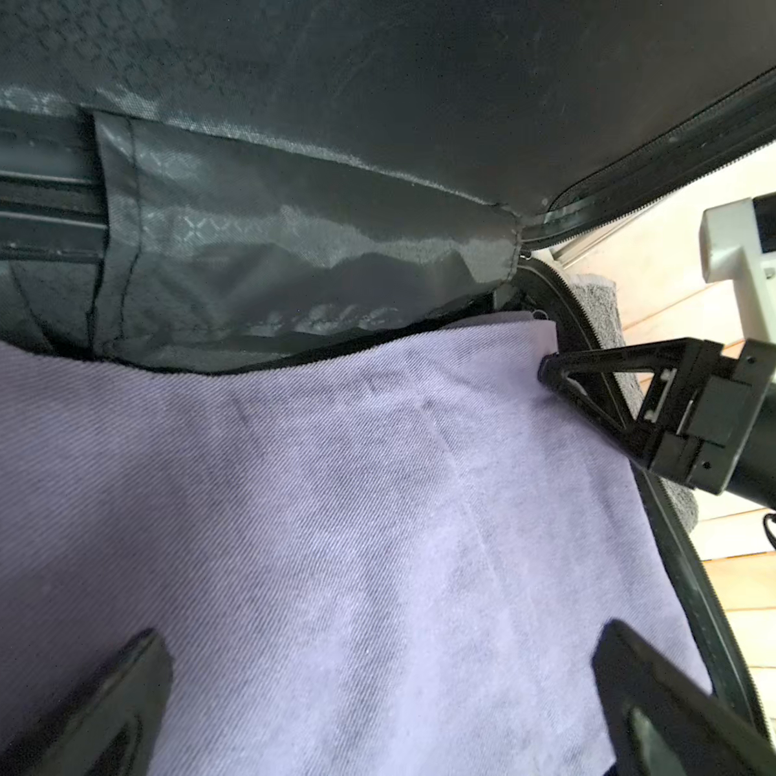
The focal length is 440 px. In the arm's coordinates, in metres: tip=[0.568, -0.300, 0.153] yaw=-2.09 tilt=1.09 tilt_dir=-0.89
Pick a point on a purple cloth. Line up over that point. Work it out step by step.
Purple cloth: at (370, 526)
Spot straight below the gripper: (277, 655)
Offset right in the image ≈ 0.042 m
Offset up in the image ≈ 0.045 m
Image right, in the arm's axes = (cos(yaw), sin(yaw)) = (cos(-2.09), sin(-2.09)) = (-0.496, -0.868)
Image up, in the arm's axes = (-sin(yaw), cos(yaw)) = (0.868, -0.496)
Move = offset right × image right + offset up × image up = 0.042 × (-0.496, -0.868) + 0.045 × (0.868, -0.496) = (0.018, -0.059) m
New position = tip + move = (0.568, -0.300) + (0.018, -0.059) = (0.586, -0.359) m
Length of the move = √(0.018² + (-0.059)²) = 0.062 m
Lined up already (within 0.02 m)? 0.062 ≥ 0.02, so no
